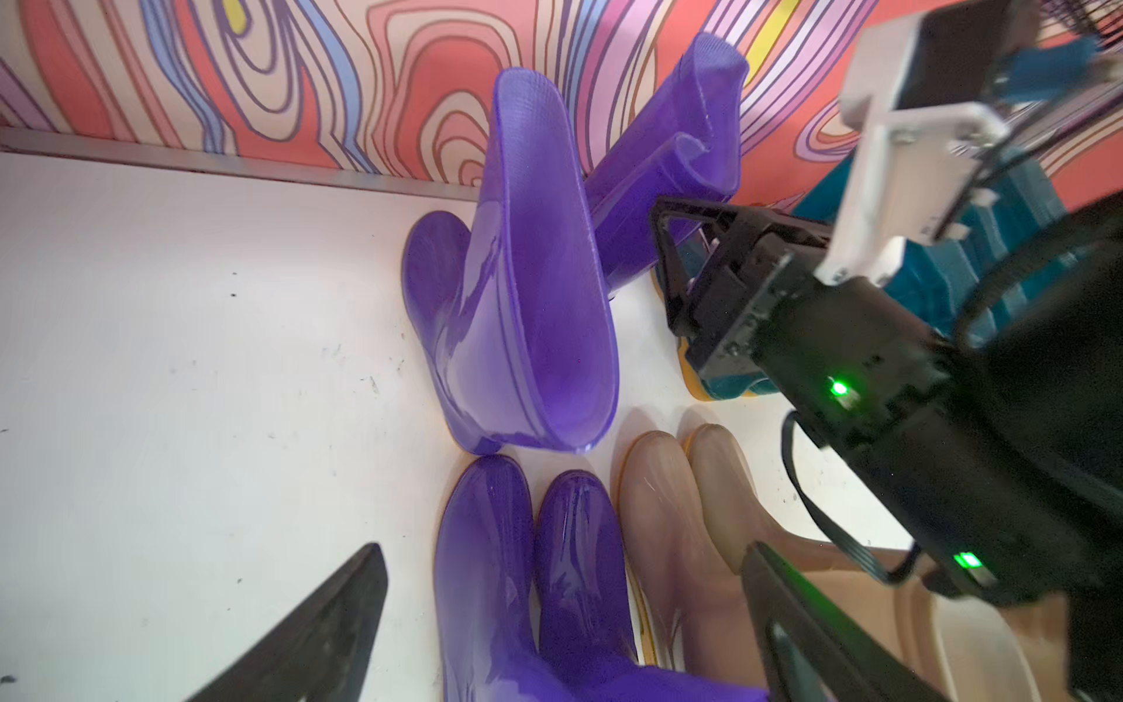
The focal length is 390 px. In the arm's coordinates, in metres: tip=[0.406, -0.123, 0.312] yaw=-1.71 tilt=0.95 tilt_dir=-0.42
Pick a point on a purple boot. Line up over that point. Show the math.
Purple boot: pixel (481, 571)
Going straight down, the gripper lands at: (446, 547)
Offset right in the image ≈ 0.026 m
Offset up in the image ≈ -0.015 m
Image right, in the arm's axes = (cos(yaw), sin(yaw)) = (cos(-1.71), sin(-1.71)) = (-0.139, -0.990)
Image up, in the arm's axes = (-sin(yaw), cos(yaw)) = (0.990, -0.139)
Move = offset right · image right + offset up · image up = 0.026 · (-0.139, -0.990) + (-0.015) · (0.990, -0.139) = (-0.018, -0.024) m
Goal = tip + move = (0.406, -0.123) + (-0.018, -0.024) = (0.388, -0.147) m
Distance to move = √((-0.018)² + (-0.024)²) = 0.030 m
Lined up before moving (within 0.02 m)? 0.030 ≥ 0.02, so no
